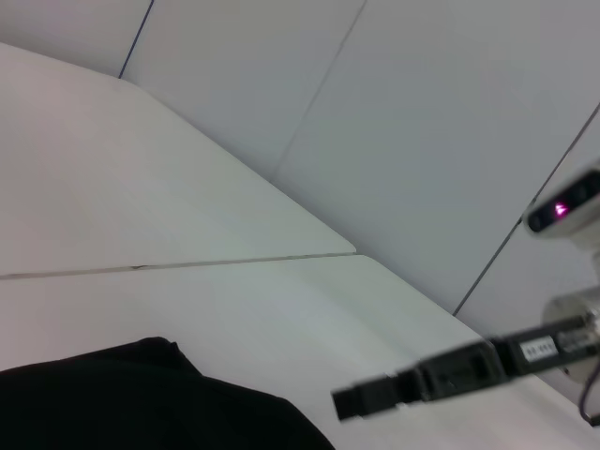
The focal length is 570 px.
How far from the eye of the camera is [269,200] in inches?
34.94

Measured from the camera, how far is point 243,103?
1025 mm

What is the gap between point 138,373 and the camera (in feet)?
1.119

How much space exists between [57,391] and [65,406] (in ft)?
0.034

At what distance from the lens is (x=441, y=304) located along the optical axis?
873 mm

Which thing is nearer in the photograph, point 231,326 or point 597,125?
point 231,326

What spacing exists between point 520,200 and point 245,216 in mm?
392

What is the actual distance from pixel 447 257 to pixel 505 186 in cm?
13.3

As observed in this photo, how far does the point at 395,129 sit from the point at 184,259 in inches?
18.86

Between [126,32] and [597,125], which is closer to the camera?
[597,125]

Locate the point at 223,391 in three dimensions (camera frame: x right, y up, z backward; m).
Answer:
(-0.044, -0.103, -0.363)

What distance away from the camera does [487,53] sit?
2.729 ft

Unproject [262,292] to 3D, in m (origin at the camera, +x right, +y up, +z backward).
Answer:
(-0.032, -0.063, -0.568)

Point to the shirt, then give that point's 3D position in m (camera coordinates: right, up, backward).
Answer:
(142, 404), at (-0.086, -0.100, -0.325)

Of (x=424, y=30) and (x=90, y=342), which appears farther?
(x=424, y=30)

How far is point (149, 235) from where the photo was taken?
0.552m

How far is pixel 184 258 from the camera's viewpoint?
0.546 m

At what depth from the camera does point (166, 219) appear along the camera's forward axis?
60.7cm
